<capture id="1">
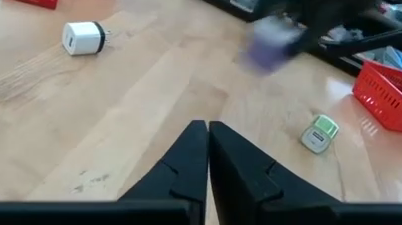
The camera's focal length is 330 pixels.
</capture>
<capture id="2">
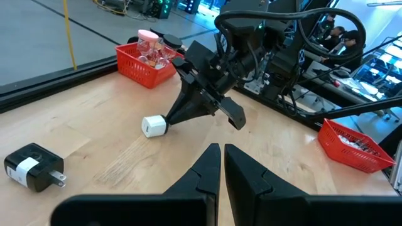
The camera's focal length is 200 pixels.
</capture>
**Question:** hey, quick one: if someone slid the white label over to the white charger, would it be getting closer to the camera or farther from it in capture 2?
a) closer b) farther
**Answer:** b)

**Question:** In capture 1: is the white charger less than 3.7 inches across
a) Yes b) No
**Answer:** a)

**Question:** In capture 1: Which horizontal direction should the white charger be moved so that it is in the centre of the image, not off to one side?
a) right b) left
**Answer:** a)

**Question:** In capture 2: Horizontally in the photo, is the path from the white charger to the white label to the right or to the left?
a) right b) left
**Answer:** b)

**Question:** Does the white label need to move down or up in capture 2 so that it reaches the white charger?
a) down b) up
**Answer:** b)

